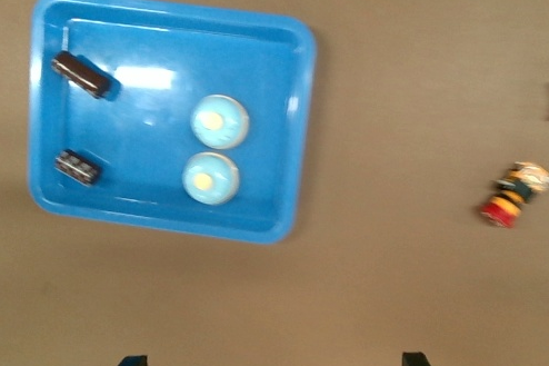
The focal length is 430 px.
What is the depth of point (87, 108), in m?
0.54
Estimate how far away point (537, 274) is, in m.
0.54
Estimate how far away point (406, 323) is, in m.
0.56
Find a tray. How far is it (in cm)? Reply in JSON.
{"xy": [169, 56], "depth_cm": 52.1}
